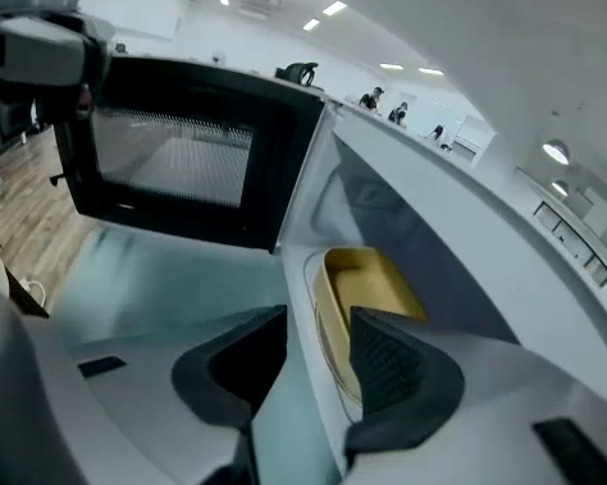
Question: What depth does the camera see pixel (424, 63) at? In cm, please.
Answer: 301.3 cm

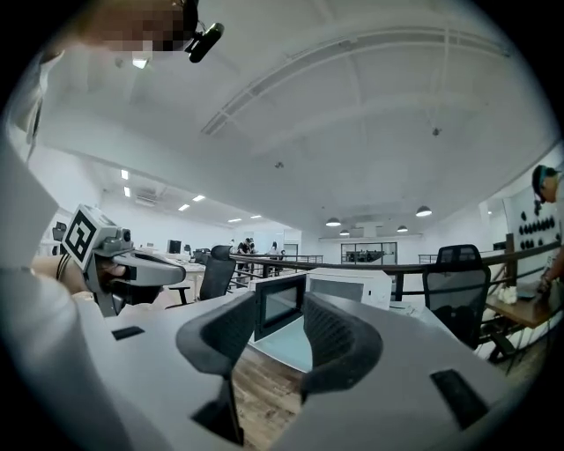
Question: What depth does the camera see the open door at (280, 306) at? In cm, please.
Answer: 53.8 cm

